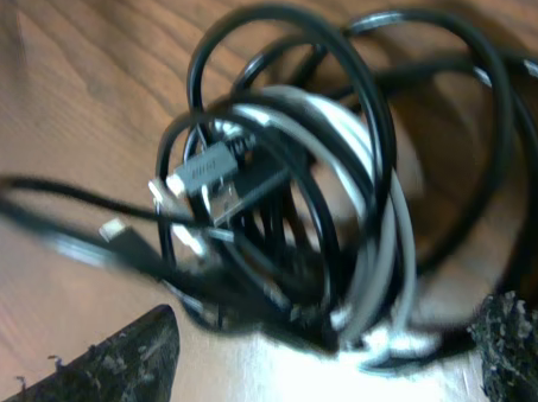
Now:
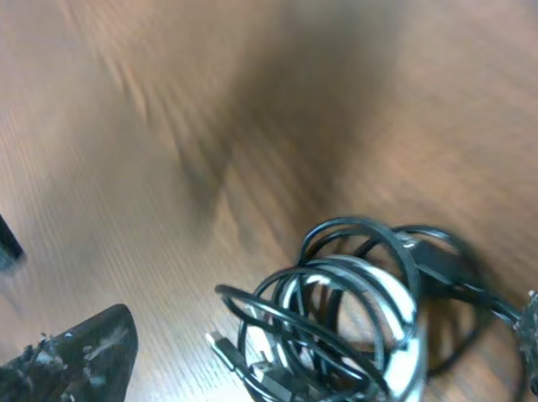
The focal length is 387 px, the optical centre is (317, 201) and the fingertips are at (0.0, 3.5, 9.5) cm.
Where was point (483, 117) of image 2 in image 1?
out of view
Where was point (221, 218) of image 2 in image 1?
[64, 78]
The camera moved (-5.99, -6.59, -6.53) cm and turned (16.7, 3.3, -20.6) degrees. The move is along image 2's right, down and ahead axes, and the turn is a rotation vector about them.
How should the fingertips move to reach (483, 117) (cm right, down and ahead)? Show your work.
Match in image 1: out of view, so can't triangulate
Depth by eye ≈ 23.1 cm
Right of the camera = (x - centre x) · depth / focal length = (483 - 317) · 23.1 / 387 = 9.9 cm
Down from the camera = (y - centre y) · depth / focal length = (117 - 201) · 23.1 / 387 = -5.0 cm
Offset = (right, down, depth) - fingertips = (9.9, -5.0, 23.1) - (0.0, 3.5, 9.5) = (9.9, -8.5, 13.6) cm
If I closed now, would that point be between the fingertips? no
